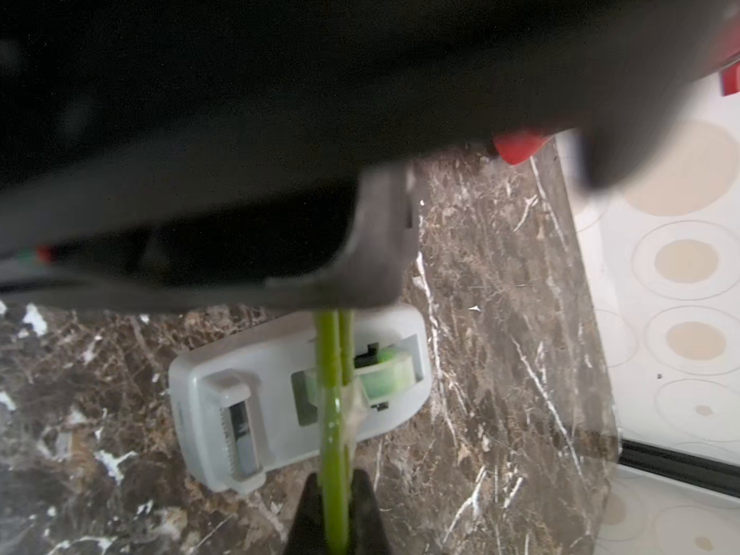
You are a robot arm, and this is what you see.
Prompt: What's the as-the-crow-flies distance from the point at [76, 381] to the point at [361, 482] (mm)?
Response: 111mm

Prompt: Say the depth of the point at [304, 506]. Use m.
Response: 0.077m

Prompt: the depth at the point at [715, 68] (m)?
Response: 0.266m

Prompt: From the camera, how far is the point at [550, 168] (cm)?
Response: 44.7cm

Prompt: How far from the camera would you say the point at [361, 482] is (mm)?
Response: 87mm

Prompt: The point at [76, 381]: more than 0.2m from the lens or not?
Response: no

